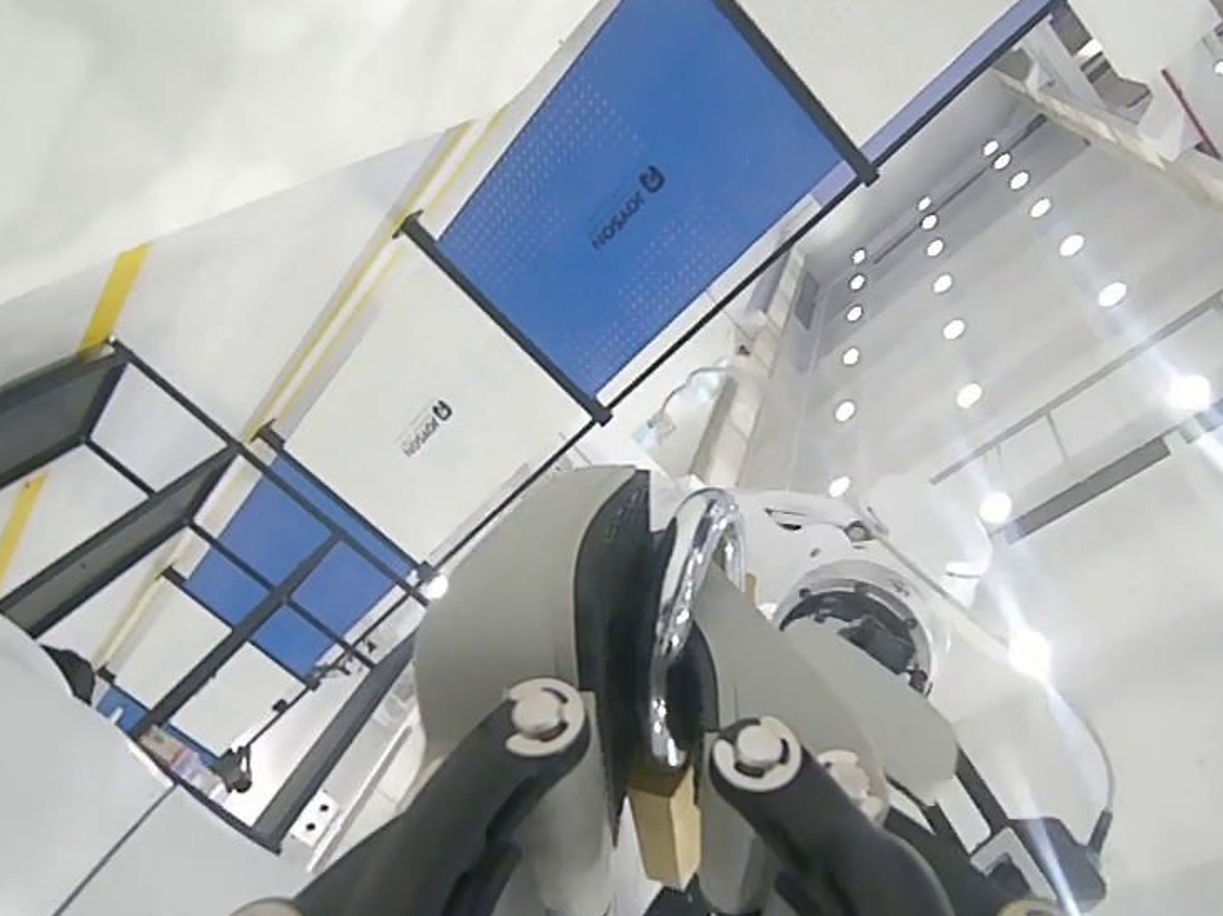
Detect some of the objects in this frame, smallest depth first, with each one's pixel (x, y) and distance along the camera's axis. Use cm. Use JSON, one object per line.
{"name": "white partition panel", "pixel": [427, 414], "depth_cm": 381.3}
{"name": "blue partition panel", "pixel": [271, 531], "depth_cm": 451.9}
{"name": "white partition panel", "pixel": [181, 631], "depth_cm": 541.3}

